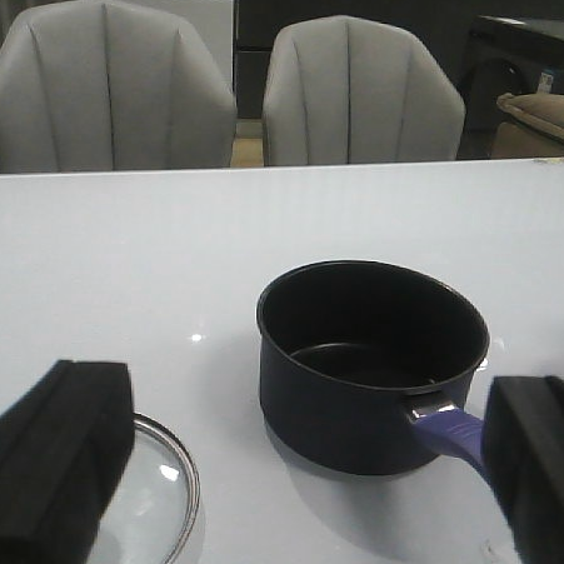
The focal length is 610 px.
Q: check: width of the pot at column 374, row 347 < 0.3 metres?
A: Yes
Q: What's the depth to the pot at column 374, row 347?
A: It's 54.5 centimetres away.
